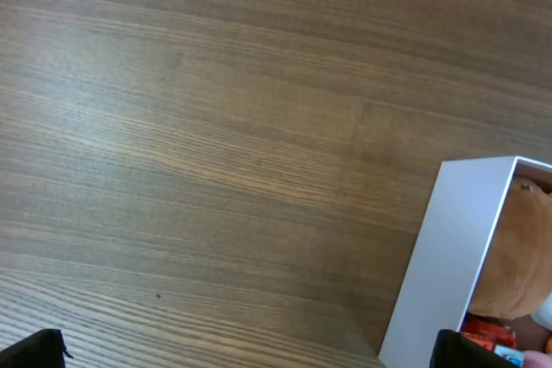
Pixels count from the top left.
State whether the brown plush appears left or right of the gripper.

Relative to the end effector, the brown plush falls on the right.

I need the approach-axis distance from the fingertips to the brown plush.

For the fingertips to be even with the brown plush, the arm must advance 6.1 inches.

